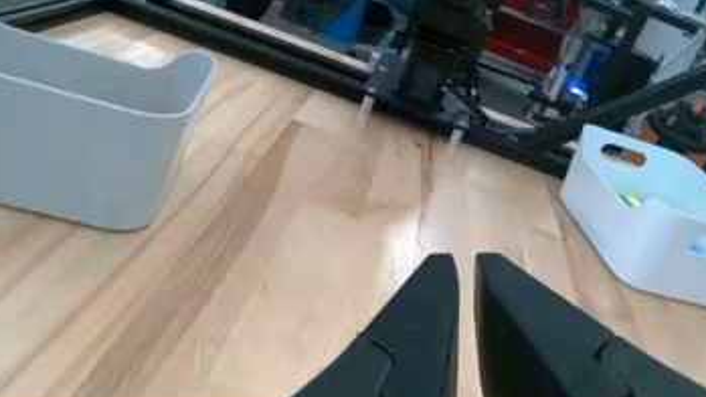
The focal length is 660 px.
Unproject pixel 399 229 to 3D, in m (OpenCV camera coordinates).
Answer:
(0.038, 0.024, 0.514)

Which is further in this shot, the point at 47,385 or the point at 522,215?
the point at 522,215

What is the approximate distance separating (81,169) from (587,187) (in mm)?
458

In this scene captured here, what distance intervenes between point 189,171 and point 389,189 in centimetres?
17.2

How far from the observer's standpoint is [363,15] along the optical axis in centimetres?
322.6

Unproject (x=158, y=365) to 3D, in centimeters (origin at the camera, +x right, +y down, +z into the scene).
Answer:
(-9.0, 7.8, 31.9)

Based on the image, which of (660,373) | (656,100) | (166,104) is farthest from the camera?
(656,100)

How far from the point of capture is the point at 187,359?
329 millimetres

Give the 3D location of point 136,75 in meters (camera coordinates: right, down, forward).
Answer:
(-0.155, -0.089, 0.486)

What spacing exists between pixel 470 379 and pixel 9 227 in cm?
27.1

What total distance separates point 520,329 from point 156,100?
0.45 metres

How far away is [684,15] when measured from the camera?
364.0cm

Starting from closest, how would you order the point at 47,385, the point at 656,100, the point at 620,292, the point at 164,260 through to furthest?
the point at 47,385 → the point at 164,260 → the point at 620,292 → the point at 656,100

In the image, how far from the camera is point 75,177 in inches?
14.89

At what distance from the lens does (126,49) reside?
671 millimetres

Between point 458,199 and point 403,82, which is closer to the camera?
point 458,199

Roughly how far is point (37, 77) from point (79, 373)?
265 mm

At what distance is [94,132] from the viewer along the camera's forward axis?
36.3 cm

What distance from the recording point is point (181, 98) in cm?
48.1

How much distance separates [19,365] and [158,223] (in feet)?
0.46

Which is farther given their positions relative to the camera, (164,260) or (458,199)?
(458,199)

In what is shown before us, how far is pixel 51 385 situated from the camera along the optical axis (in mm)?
292

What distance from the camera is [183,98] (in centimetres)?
48.0
